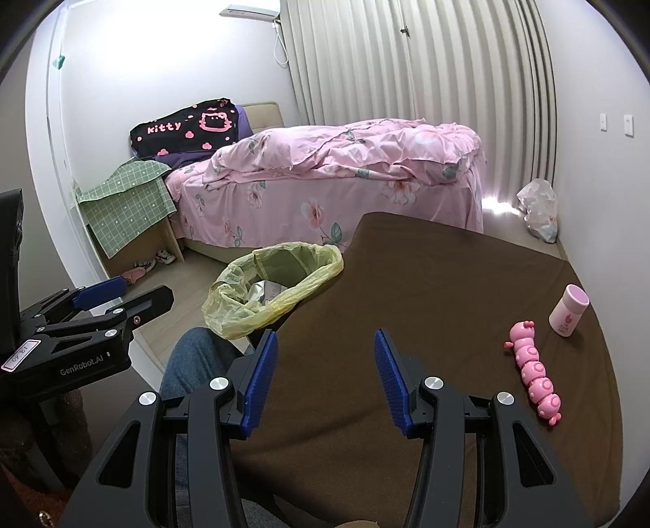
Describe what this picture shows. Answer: Black gripper jaws with blue tips reach toward a brown-covered table holding a pink segmented toy and a small pink container, with a lined bin beside it and a bed with pink floral bedding behind.
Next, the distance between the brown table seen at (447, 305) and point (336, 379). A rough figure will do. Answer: 19cm.
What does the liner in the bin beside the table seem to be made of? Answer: It seems to be made of thin, yellowish plastic.
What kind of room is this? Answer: a bedroom
